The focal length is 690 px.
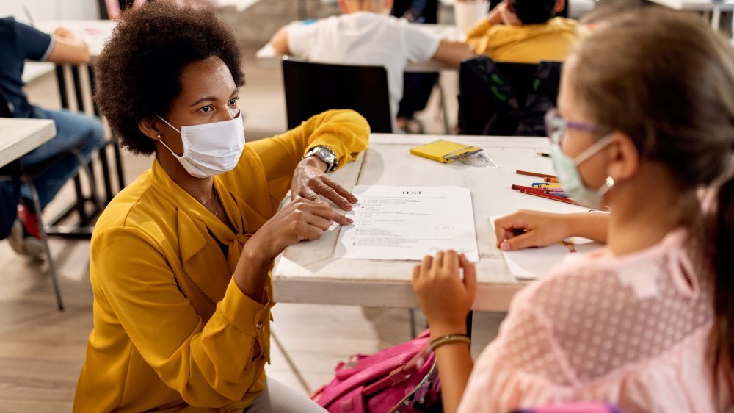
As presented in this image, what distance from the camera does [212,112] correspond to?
128 centimetres

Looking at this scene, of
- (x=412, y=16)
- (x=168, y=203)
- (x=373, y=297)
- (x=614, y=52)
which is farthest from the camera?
(x=412, y=16)

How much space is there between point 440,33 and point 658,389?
2664 mm

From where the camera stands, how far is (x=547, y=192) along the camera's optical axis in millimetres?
1239

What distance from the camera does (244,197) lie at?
57.5 inches

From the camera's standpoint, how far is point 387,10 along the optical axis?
2.89 meters

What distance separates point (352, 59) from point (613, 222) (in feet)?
6.52

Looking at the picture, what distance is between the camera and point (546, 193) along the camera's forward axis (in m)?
1.24

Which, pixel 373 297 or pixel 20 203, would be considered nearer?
pixel 373 297

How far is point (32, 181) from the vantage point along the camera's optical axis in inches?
101

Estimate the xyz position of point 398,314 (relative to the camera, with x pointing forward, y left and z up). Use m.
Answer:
(2.36, -0.11, -0.37)

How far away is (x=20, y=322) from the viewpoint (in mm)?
2320

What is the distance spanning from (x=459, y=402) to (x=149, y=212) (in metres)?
0.61

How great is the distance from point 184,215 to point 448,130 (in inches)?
120

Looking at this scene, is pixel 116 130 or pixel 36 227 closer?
pixel 116 130

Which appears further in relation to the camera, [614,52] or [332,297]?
[332,297]

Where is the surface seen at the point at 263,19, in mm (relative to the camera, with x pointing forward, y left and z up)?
(6555, 981, 1764)

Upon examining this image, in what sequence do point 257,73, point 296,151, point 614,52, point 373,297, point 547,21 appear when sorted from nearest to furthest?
point 614,52, point 373,297, point 296,151, point 547,21, point 257,73

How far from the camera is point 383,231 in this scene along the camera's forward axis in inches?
43.7

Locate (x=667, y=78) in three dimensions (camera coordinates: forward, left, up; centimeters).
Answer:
(63, -27, 12)

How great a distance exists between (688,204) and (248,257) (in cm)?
62

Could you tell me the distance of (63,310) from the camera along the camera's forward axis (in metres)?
2.39

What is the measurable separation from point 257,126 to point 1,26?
215 cm
